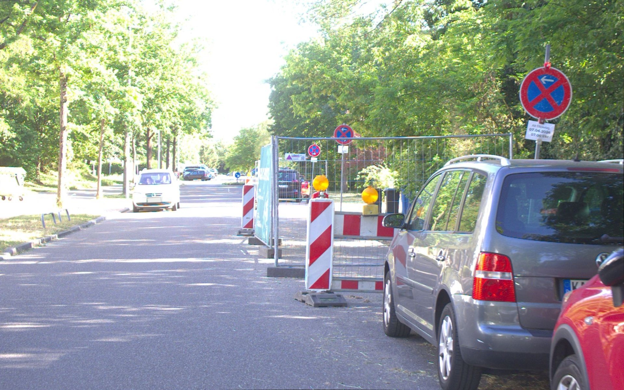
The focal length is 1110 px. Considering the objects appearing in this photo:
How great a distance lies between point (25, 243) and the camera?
873 inches

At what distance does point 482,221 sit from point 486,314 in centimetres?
81

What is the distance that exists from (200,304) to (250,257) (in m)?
6.83

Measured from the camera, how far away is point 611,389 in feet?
15.8

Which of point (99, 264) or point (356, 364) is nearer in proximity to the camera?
point (356, 364)

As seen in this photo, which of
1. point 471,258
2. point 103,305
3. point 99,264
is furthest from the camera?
point 99,264

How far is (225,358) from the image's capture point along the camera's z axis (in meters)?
8.92

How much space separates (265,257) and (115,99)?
31.4 metres

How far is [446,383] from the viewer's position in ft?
24.2

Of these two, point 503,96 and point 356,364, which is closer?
point 356,364

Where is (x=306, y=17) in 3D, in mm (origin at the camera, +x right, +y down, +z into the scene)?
(-81, -4839, 31280)

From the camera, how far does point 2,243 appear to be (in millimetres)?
21755

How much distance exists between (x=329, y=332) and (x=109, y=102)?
40005 mm

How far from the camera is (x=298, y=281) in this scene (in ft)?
50.7

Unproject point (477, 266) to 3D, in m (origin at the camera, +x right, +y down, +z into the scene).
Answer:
(1.07, 0.48, 7.12)

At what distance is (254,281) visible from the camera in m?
15.3

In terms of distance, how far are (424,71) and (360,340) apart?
14754 millimetres

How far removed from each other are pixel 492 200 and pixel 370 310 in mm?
5348

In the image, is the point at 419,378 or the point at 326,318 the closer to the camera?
the point at 419,378

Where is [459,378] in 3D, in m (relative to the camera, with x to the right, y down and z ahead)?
(1.00, 1.24, 7.45)

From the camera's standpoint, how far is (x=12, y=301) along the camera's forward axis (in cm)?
1319

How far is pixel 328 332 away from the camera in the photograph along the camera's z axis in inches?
418

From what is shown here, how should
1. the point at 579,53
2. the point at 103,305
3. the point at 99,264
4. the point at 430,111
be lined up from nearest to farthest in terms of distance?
the point at 103,305 → the point at 579,53 → the point at 99,264 → the point at 430,111
